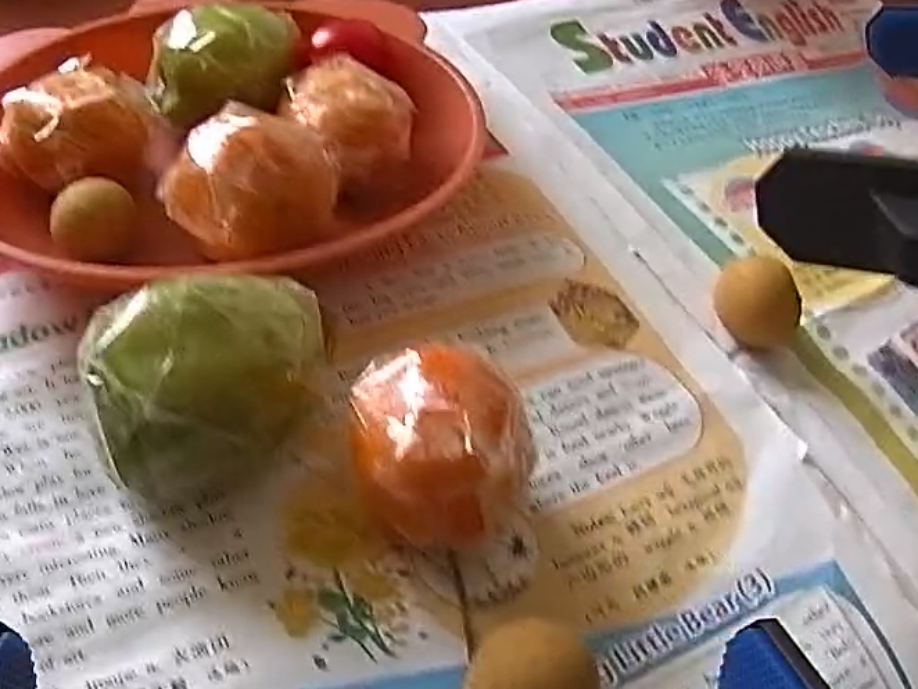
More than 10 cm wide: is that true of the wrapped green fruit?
No.
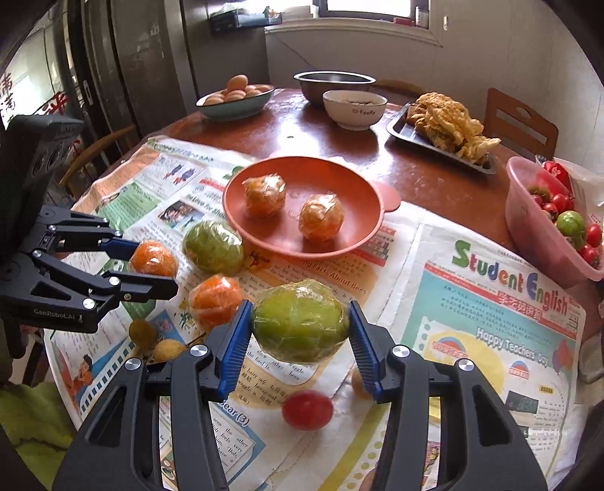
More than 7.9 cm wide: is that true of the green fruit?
No.
